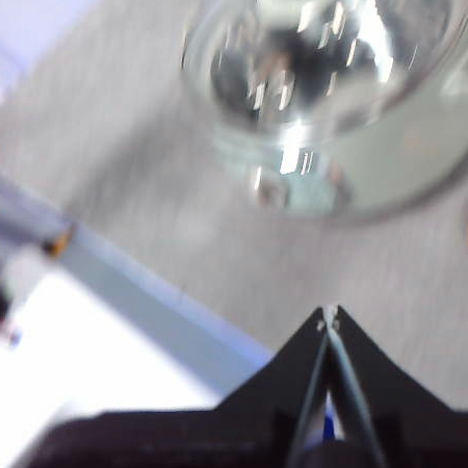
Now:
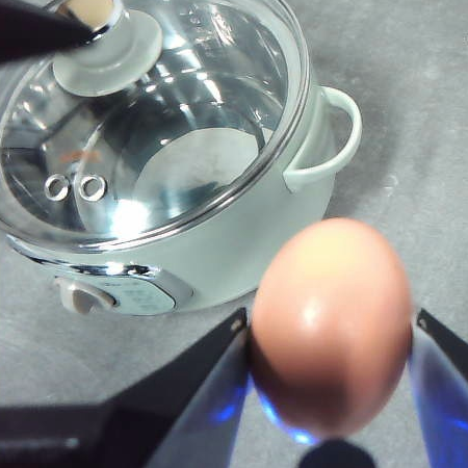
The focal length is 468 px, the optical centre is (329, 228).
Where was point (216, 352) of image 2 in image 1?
on the gripper
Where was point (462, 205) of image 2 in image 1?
out of view
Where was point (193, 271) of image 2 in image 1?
[355, 174]
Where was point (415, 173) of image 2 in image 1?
out of view
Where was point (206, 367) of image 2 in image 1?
on the gripper
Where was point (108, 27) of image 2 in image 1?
out of view
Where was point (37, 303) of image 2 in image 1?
[221, 210]
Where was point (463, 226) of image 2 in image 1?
out of view
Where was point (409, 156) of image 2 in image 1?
out of view
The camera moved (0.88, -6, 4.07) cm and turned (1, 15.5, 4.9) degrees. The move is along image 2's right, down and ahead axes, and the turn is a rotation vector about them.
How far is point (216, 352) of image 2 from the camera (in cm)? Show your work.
Match in image 1: it moves with the camera, so can't triangulate
Estimated depth ≈ 10.0 cm
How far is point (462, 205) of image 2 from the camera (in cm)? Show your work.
Match in image 1: out of view, so can't triangulate
Estimated depth ≈ 39.6 cm
